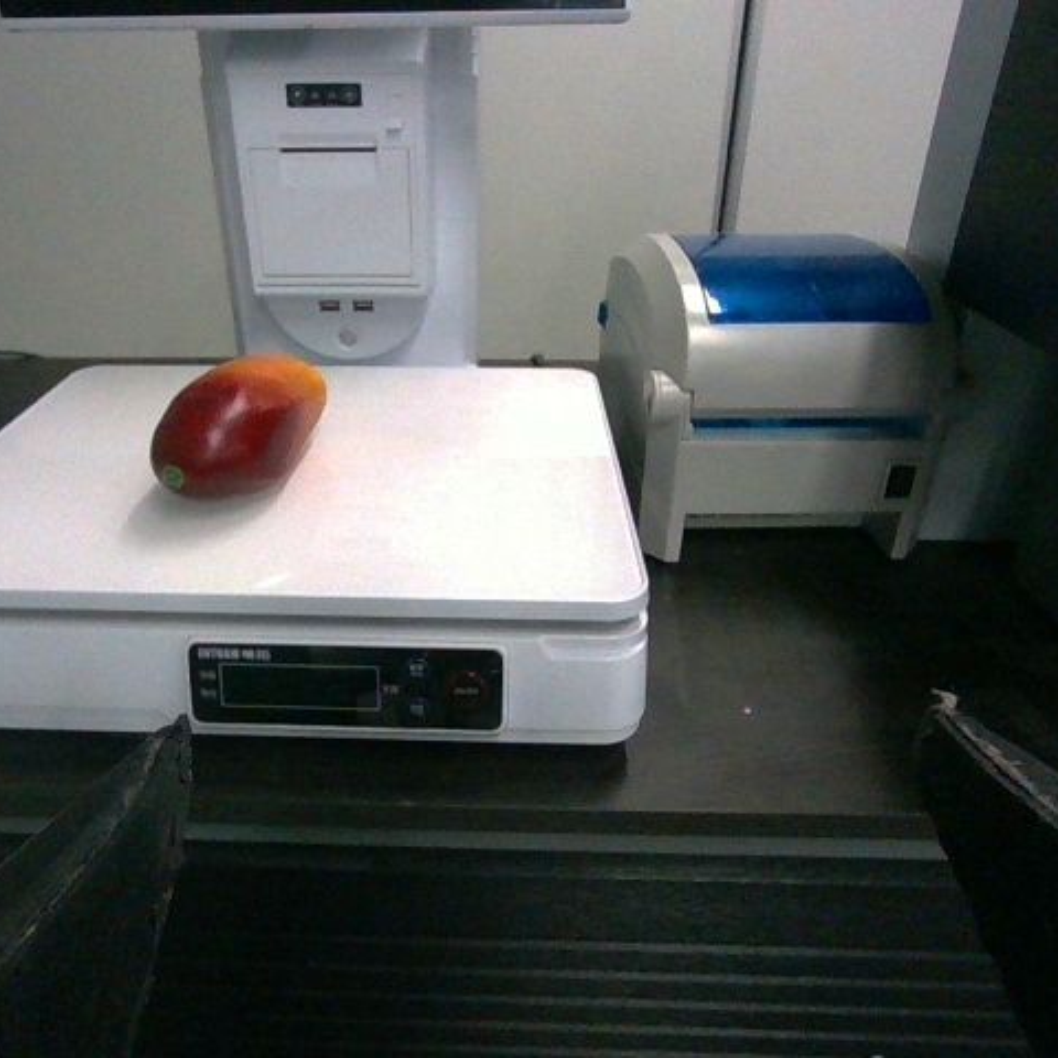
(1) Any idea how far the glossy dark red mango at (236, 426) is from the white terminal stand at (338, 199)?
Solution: Approx. 25.2 centimeters
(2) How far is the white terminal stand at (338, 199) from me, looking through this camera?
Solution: Approx. 58.8 centimeters
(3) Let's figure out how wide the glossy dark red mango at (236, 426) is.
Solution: Approx. 7.7 centimeters
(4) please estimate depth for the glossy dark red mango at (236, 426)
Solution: Approx. 40.8 centimeters
